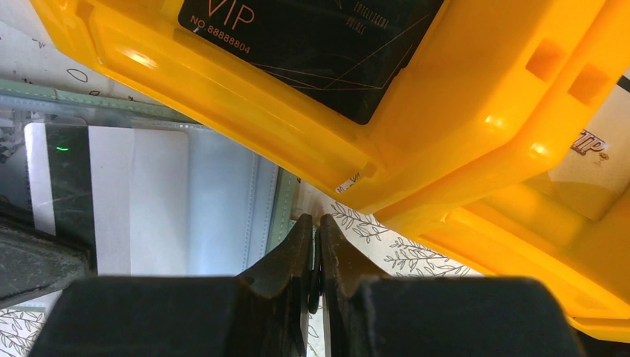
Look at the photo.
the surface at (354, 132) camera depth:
4.7 inches
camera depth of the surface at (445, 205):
3.8 inches
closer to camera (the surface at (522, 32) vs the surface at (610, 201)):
The surface at (522, 32)
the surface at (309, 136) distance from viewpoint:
4.0 inches
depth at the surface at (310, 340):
6.7 inches
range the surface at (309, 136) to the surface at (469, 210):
2.3 inches
